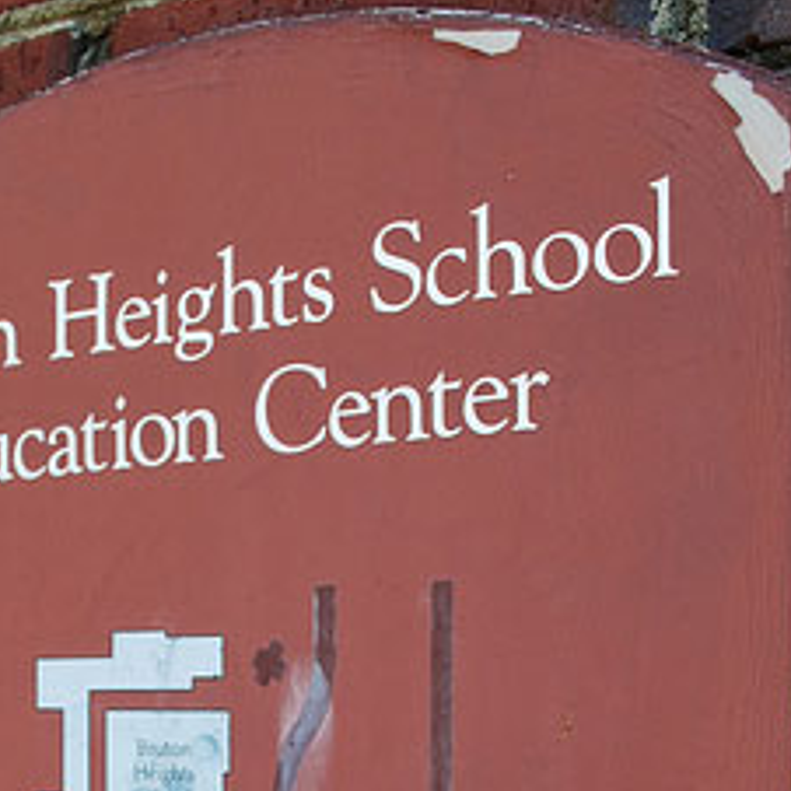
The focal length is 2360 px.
**how far is it the metal sign panel near 323,761 to the surface at 708,358
A. 35.8 cm
B. 19.8 cm**
B

**Now find how far the surface at 442,516 is from the white paint chip near 757,127.
A. 16.6 cm
B. 29.5 cm**
A

**How far from the surface at 495,551 is the surface at 274,344?
A. 41.3 cm
B. 22.1 cm
C. 11.8 cm**
C

**Estimate depth: the white paint chip near 757,127.
A. 164.3 cm
B. 76.7 cm
C. 35.8 cm**
B

